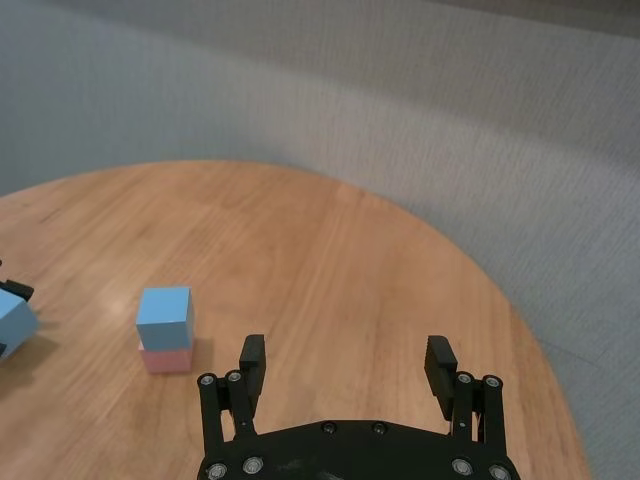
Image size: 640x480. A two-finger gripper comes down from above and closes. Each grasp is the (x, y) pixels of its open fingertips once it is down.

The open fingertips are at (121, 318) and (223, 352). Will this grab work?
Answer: Yes

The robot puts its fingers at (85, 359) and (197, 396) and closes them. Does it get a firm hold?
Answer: No

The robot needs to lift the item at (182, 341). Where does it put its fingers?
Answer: [[126, 336], [210, 331]]

